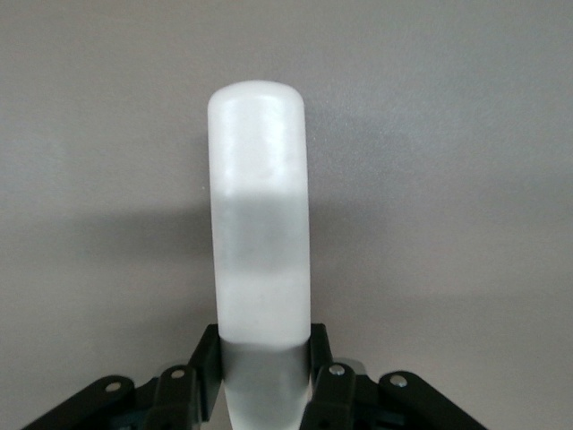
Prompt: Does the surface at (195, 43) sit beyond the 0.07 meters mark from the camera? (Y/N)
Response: Y

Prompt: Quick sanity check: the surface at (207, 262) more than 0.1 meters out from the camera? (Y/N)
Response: Y

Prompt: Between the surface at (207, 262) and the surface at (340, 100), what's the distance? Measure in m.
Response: 0.115

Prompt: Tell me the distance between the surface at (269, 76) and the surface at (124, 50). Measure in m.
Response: 0.080

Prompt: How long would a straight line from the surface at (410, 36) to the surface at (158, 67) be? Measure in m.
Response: 0.135

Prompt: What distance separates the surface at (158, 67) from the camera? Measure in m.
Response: 0.185

